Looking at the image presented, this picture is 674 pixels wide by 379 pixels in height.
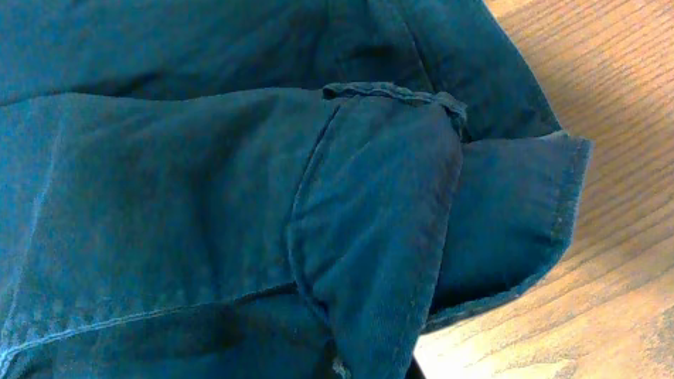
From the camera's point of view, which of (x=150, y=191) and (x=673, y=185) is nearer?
(x=150, y=191)

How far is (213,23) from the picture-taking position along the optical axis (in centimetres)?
25.4

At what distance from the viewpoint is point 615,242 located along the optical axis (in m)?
0.227

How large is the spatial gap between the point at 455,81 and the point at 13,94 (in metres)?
0.232

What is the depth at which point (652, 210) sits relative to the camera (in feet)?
0.755

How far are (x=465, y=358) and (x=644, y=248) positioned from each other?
0.110 m

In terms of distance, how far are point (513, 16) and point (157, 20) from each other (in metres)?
0.196

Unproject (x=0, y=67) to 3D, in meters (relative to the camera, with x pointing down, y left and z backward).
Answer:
(-0.065, 0.179, -0.257)

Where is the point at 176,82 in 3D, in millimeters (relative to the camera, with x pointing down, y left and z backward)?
(-57, 85, -251)

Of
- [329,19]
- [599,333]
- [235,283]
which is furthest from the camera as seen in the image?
[329,19]

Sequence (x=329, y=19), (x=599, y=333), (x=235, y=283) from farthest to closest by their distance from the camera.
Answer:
1. (x=329, y=19)
2. (x=599, y=333)
3. (x=235, y=283)

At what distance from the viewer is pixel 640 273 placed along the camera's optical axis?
8.80 inches

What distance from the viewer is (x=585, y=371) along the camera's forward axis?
215 mm

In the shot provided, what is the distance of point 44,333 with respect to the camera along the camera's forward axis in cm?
20.2

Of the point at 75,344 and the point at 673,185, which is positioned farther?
the point at 673,185

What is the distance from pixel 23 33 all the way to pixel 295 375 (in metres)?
0.232

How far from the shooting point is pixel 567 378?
0.215m

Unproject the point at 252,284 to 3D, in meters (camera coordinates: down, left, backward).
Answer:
(0.040, 0.035, -0.194)

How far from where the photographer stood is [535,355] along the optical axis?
218 millimetres

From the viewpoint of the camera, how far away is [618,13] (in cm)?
25.5

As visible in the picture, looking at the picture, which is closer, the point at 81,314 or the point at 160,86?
the point at 81,314

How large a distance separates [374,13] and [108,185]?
15.5 centimetres

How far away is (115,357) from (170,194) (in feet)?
0.240
